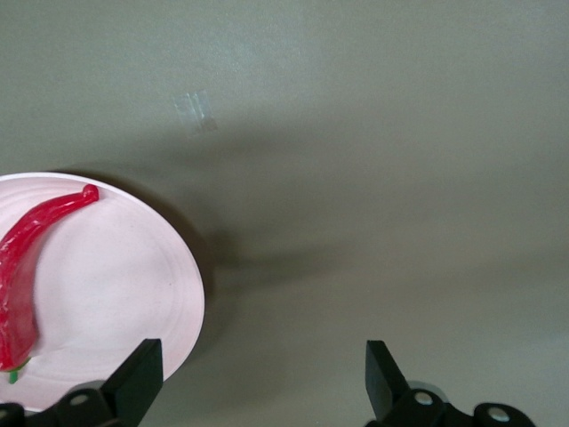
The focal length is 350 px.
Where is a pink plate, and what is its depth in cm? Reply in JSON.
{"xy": [117, 284], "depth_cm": 27.6}
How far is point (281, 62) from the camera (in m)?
0.250
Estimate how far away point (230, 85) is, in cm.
24.9
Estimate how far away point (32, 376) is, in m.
0.279
